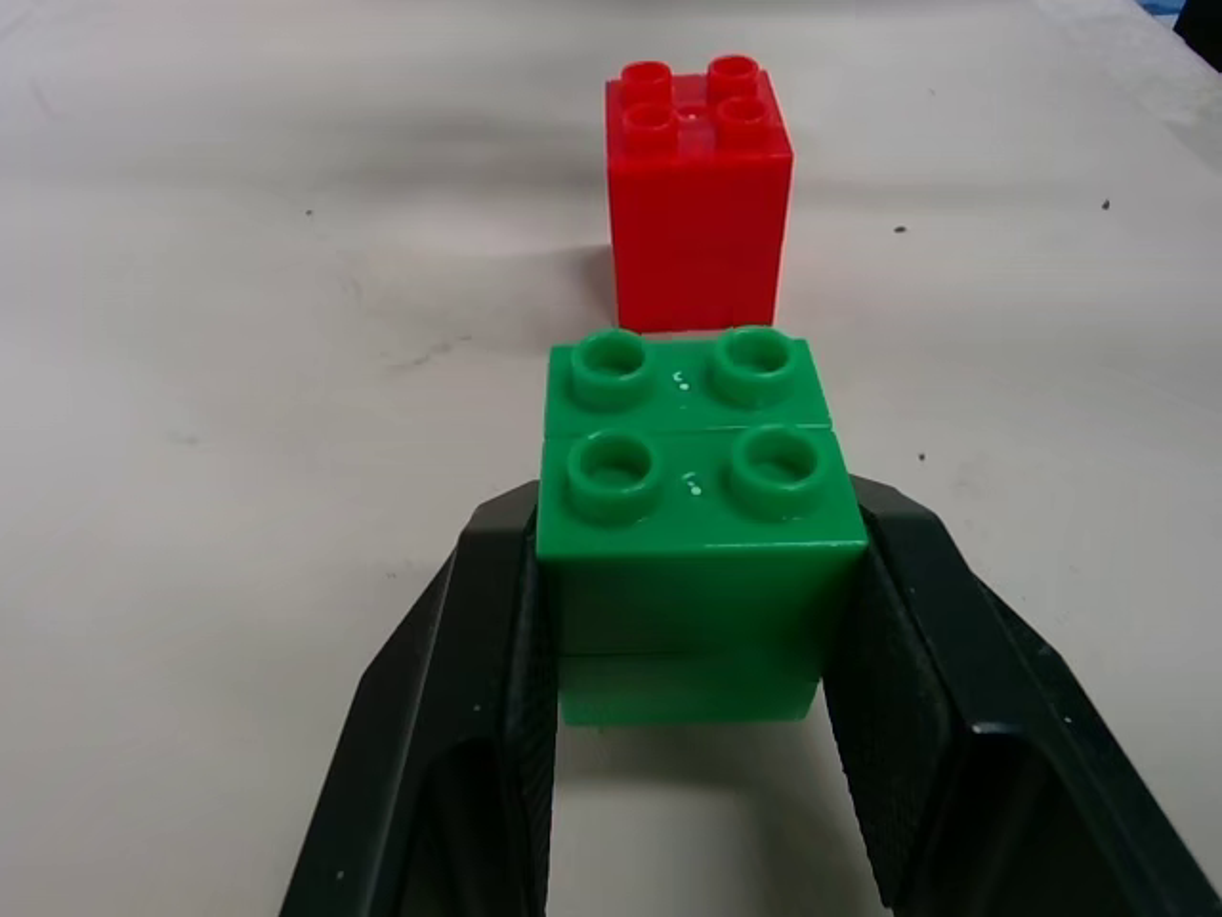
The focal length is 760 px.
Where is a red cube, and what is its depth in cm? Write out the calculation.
Position in the image: (697, 142)
Edge pixels: (694, 75), (710, 327)
Span in the image = sqrt((710 - 694)^2 + (327 - 75)^2) = 253 px
Physical span ≈ 4.7 cm
Depth = focal length * physical span / span in the image = 760 * 4.7 / 253 = 14.1 cm
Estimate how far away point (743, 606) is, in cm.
7.8
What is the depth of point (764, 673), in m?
0.089
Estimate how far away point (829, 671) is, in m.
0.088
